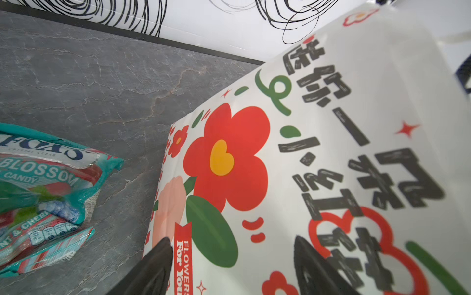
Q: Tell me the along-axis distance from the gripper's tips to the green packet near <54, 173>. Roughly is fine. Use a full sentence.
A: The axial distance from the jaws to the green packet near <54, 173> is 7 cm.
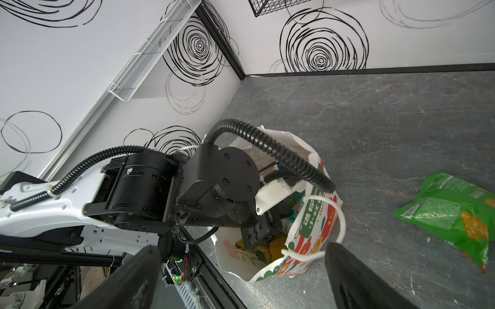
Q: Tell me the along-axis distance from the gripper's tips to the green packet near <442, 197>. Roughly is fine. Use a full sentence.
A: The axial distance from the jaws to the green packet near <442, 197> is 17 cm.
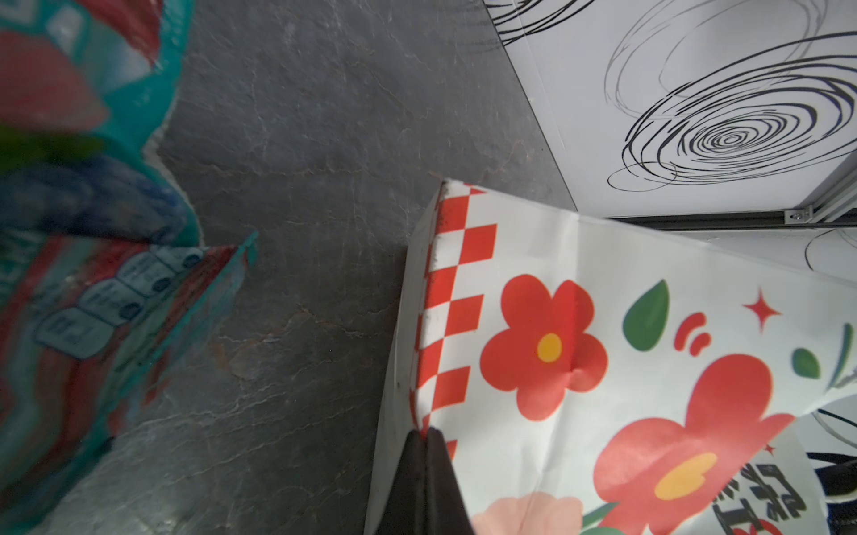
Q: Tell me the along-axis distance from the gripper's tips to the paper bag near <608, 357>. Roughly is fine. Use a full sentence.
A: The axial distance from the jaws to the paper bag near <608, 357> is 2 cm.
